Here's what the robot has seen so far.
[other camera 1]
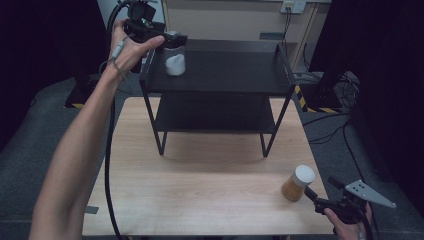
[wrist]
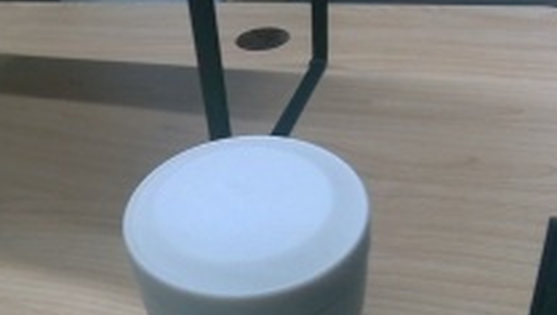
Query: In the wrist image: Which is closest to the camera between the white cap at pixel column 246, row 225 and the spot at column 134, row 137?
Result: the white cap at pixel column 246, row 225
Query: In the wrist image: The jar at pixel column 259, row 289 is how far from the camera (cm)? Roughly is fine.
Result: about 15 cm
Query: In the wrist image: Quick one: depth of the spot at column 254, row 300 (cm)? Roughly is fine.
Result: about 15 cm
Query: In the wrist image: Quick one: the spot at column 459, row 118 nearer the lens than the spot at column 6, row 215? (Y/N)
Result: N
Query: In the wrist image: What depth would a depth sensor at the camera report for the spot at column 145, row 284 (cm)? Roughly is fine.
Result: about 16 cm
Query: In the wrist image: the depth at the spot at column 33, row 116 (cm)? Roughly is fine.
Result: about 57 cm
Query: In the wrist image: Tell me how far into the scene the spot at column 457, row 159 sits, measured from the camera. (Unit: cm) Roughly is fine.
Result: about 47 cm
